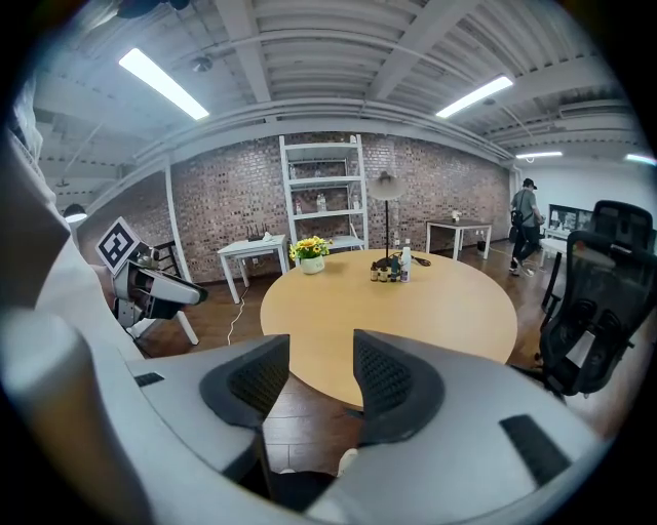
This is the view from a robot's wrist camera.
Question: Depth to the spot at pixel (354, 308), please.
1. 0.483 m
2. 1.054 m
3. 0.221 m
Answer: 1. 0.483 m

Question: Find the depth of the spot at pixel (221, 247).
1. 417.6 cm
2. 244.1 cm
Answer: 2. 244.1 cm

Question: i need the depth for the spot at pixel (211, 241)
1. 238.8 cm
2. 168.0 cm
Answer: 1. 238.8 cm

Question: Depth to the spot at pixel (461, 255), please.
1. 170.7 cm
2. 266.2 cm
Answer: 2. 266.2 cm

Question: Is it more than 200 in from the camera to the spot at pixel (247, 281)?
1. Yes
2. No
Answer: 2. No

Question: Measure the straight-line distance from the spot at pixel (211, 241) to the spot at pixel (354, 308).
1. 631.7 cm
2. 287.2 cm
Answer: 2. 287.2 cm

